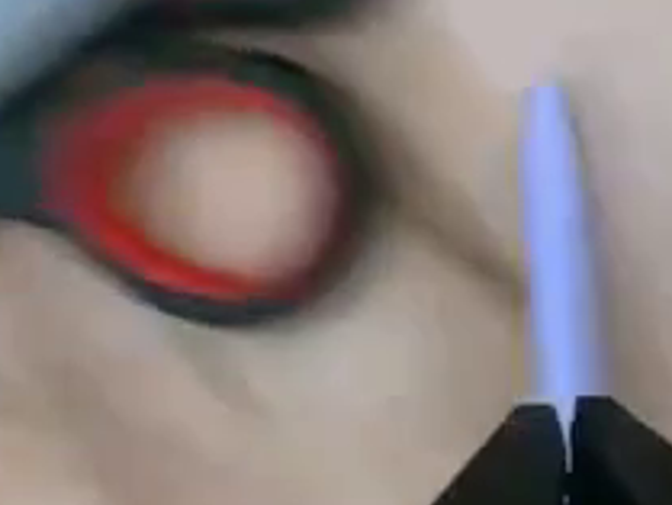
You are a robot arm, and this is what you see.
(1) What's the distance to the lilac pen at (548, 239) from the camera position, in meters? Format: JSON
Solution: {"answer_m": 0.134}
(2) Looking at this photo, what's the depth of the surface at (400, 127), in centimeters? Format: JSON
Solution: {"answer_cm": 14.5}
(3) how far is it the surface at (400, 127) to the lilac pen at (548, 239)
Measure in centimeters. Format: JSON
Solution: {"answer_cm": 2.7}
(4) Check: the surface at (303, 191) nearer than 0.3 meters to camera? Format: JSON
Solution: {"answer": true}
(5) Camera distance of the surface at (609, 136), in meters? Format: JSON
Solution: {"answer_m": 0.133}
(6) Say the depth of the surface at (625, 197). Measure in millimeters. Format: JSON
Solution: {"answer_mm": 132}
